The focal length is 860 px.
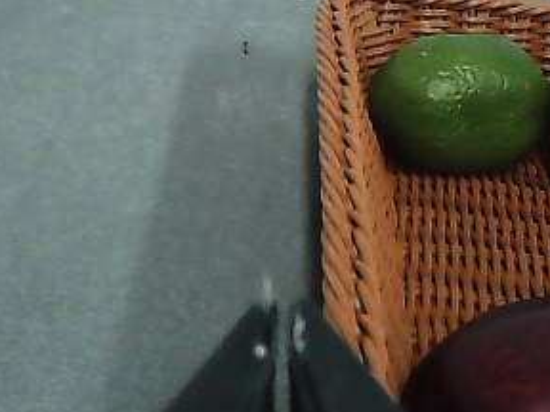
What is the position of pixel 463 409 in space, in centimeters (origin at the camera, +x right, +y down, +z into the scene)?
(4.4, 4.7, 20.7)

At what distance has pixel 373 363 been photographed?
8.03 inches

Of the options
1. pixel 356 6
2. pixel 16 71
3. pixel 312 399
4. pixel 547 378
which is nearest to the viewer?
pixel 312 399

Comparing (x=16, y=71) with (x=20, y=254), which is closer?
(x=20, y=254)

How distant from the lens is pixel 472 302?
0.31 metres

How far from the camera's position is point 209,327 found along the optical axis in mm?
297

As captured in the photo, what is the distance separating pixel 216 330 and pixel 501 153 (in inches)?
5.56

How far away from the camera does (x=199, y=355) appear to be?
287mm

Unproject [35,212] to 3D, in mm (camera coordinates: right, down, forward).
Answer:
(-91, 2, 335)

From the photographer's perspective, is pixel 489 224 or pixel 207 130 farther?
pixel 207 130

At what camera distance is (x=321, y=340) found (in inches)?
4.44

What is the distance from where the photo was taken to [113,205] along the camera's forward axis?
0.34 metres

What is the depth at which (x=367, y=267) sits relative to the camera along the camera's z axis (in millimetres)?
229

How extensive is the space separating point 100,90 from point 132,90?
1.5 centimetres

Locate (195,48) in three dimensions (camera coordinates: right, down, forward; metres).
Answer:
(-0.043, -0.085, 0.462)

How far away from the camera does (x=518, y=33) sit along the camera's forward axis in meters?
0.40

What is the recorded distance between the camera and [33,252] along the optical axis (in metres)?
0.32

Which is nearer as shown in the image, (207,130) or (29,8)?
(207,130)

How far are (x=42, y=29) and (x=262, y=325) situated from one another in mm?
377

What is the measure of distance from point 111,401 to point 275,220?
10.7cm

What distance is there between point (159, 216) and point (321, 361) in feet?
0.79

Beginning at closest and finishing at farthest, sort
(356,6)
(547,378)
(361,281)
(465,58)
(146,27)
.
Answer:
1. (547,378)
2. (361,281)
3. (465,58)
4. (356,6)
5. (146,27)

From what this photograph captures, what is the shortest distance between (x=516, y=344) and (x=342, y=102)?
0.395 feet
